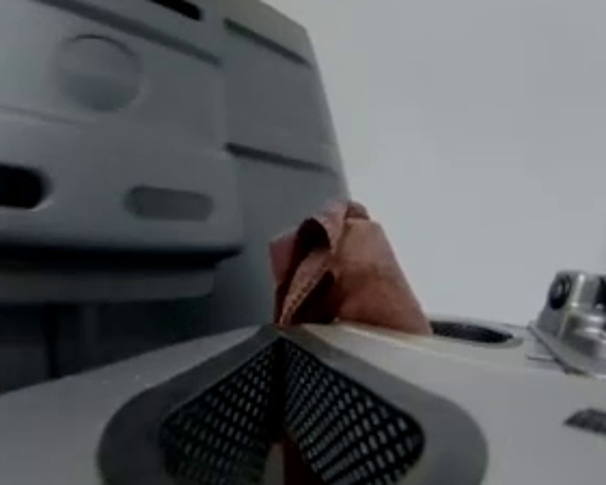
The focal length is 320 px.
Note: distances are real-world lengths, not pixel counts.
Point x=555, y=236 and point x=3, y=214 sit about 532 mm from each other.
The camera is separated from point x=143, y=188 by 89 mm.
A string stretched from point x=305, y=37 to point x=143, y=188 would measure 386 mm.
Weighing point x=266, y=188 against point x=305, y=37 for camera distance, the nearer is point x=266, y=188.
